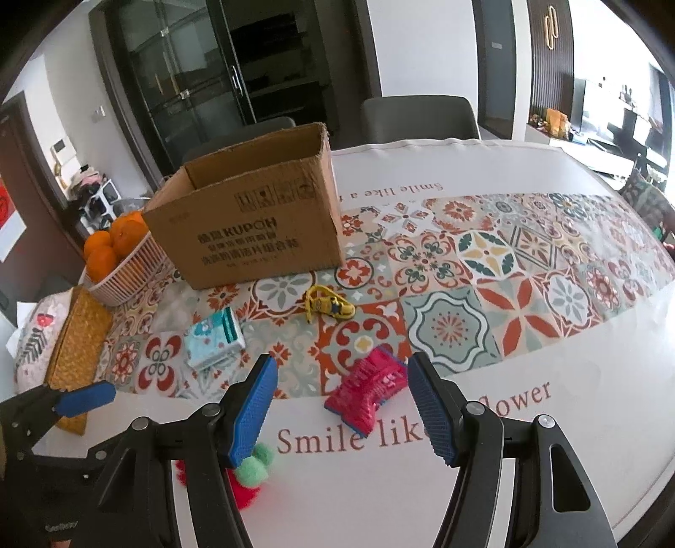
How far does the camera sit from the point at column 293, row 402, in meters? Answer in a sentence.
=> The point at column 293, row 402 appears at a camera distance of 0.233 m.
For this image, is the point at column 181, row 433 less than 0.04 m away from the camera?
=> No.
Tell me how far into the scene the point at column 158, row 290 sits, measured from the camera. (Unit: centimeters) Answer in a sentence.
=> Along the camera's viewing axis, the point at column 158, row 290 is 37.8 cm out.
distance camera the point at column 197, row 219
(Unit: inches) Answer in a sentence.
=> In camera coordinates, the point at column 197, row 219 has a depth of 9.9 in.
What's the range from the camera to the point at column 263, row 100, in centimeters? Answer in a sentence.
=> Relative to the camera, the point at column 263, row 100 sits at a depth of 241.5 cm.
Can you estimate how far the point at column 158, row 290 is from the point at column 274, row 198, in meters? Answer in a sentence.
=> Between the point at column 274, row 198 and the point at column 158, row 290, the distance is 0.303 m.
